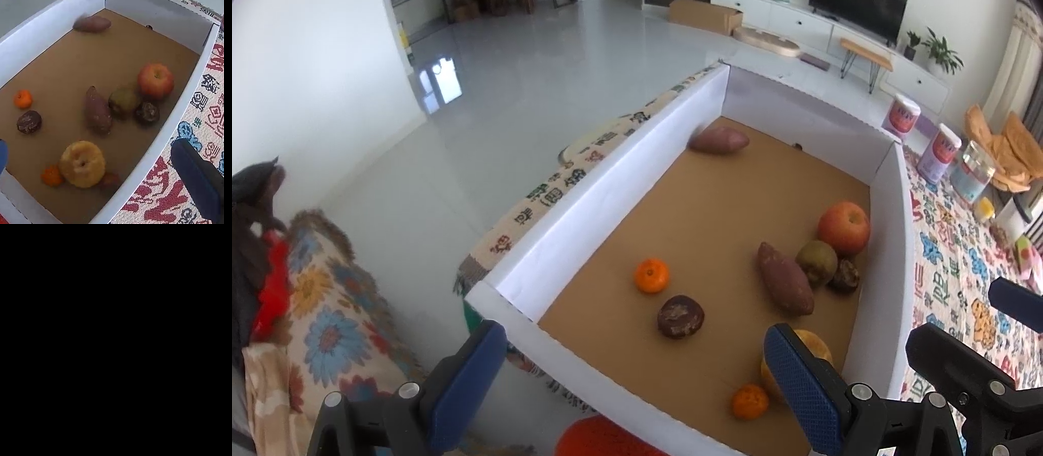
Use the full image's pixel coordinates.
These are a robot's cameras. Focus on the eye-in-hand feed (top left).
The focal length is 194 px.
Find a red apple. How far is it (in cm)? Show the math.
Pixel: (155, 82)
Edges: (155, 63), (155, 100)
Span in pixels = 100 − 63 = 37 px
Real span ≈ 6.1 cm
Distance = focal length × real span ÷ span in pixels = 194 × 6.1 ÷ 37 = 32.0 cm
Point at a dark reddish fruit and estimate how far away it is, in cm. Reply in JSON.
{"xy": [109, 178], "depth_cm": 24.1}
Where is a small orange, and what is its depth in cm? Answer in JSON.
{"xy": [52, 176], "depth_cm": 24.3}
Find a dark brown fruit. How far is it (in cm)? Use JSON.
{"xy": [29, 121], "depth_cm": 28.6}
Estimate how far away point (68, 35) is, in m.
0.433
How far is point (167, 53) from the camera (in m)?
0.391
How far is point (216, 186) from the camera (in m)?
0.062
